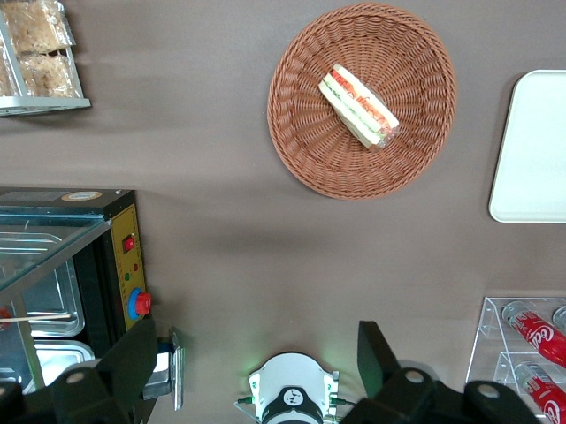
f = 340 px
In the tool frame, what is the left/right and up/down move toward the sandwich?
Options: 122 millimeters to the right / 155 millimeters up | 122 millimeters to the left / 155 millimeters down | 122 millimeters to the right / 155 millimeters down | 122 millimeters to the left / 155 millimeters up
122 millimeters to the right / 155 millimeters up
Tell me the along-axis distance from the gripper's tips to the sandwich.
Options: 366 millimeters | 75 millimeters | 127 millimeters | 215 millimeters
366 millimeters
